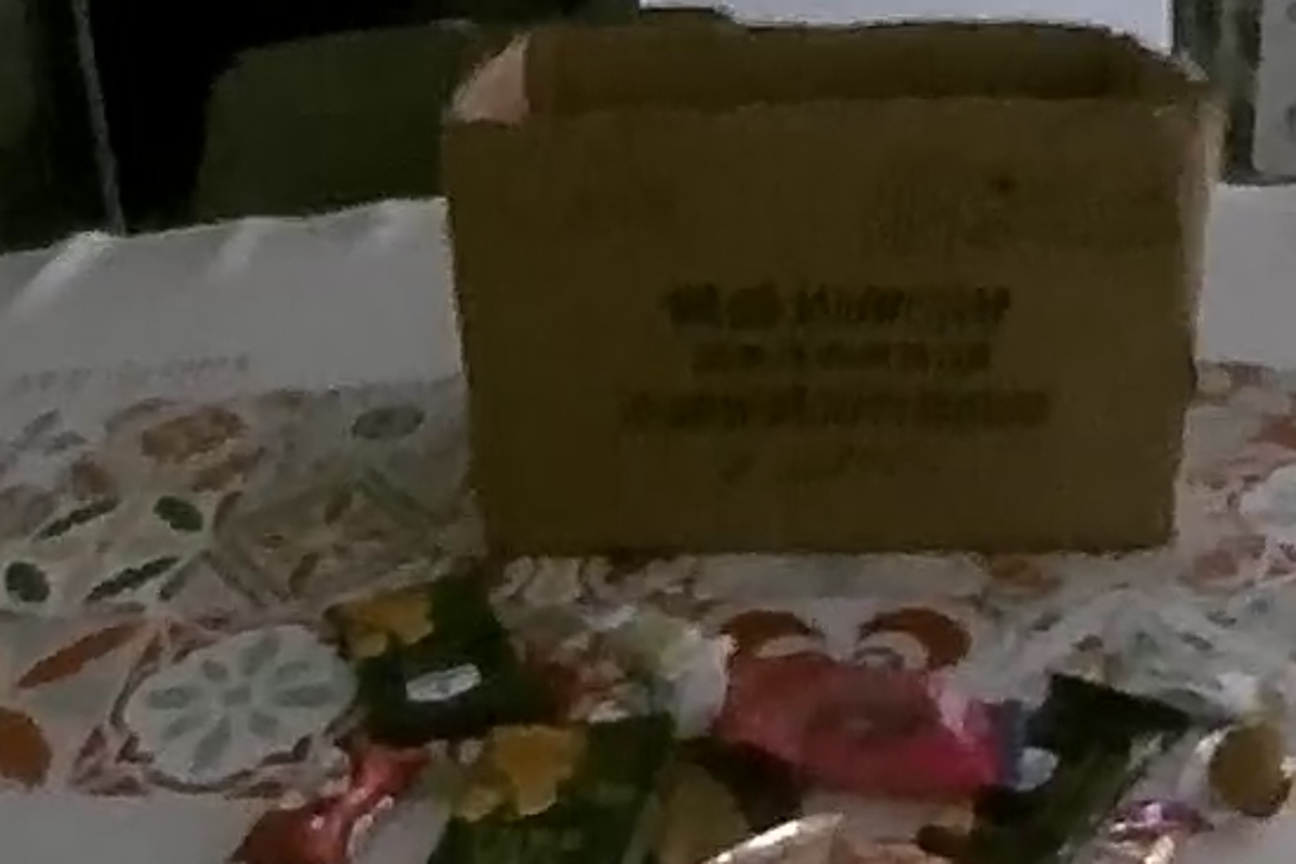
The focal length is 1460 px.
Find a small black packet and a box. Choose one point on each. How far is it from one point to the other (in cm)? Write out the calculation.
Small black packet: pixel (428, 650), depth ≈ 41.9 cm
Box: pixel (782, 286), depth ≈ 42.9 cm
Offset across the image ≈ 15.0 cm
Depth offset = 42.9 − 41.9 = 1.0 cm
Total distance = √(offset across the image² + depth offset²) = √(15.0² + 1.0²) = 15.0 cm
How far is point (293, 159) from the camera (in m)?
0.891
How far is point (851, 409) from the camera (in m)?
0.451
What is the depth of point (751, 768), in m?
0.373
